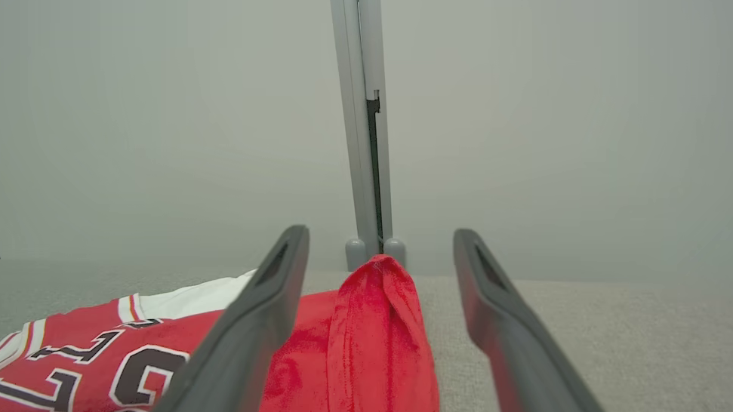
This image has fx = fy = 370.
[INFO] distance from the spot at pixel (429,348) to the spot at pixel (648,351) (inches): 6.3
[INFO] the spot at pixel (331,1) depth (inches): 20.0
[INFO] distance camera to the spot at pixel (429,348) (inches): 9.8
[INFO] the spot at pixel (648,351) camera range (inches): 9.8
[INFO] depth of the spot at pixel (257,66) (inches): 22.3
